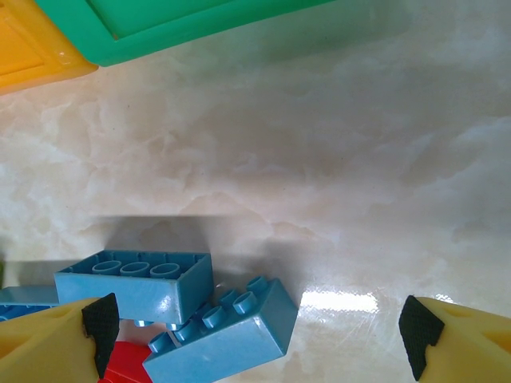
Could the fingertips reach the overturned blue brick @ (136, 286) by traveling at most 5cm in a straight line? (Y/N) N
in the frame, does the studs-up blue brick @ (224, 333) sit left or right of the overturned blue brick @ (136, 286)? right
Would a 3cm advance along the gripper axis move the fingertips beyond the level of the studs-up blue brick @ (224, 333)? (Y/N) Y
Down or up — which way should the gripper shift in the frame to retreat from the studs-up blue brick @ (224, 333)? up
